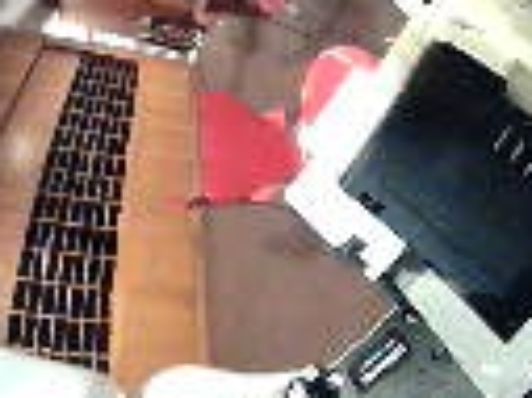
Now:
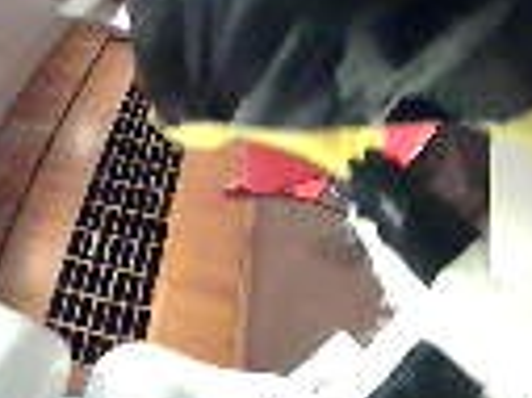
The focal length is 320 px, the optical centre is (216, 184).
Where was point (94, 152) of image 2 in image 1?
[35, 167]
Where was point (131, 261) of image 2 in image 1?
[85, 276]
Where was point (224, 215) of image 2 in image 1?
[173, 221]
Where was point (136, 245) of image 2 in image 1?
[87, 259]
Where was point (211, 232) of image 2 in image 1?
[162, 239]
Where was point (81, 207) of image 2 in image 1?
[27, 225]
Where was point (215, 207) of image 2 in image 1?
[164, 214]
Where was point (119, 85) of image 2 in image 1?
[56, 94]
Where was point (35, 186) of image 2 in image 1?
out of view
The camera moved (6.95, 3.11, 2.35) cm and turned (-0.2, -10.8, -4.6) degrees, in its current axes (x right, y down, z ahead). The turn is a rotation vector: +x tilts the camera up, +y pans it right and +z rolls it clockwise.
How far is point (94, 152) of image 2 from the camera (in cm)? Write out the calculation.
Same point in image 1: (35, 167)
Lens distortion: too large to triangulate
Estimated depth ≈ 318.9 cm
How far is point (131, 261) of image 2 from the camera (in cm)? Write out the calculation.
Same point in image 1: (85, 276)
Lens distortion: too large to triangulate
Estimated depth ≈ 282.1 cm
